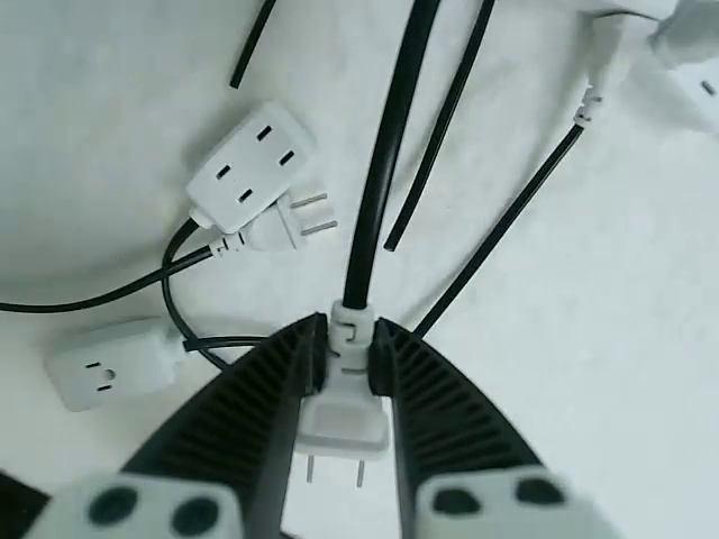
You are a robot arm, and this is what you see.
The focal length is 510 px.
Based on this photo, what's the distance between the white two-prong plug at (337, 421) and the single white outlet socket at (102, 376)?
13.5 cm
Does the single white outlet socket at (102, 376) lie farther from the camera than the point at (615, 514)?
no
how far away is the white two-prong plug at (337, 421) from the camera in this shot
12.9 cm
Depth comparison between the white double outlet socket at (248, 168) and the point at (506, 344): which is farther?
the point at (506, 344)
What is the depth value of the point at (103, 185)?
20.7 cm
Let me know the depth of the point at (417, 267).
22.5 cm
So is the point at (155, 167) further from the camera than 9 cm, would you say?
yes
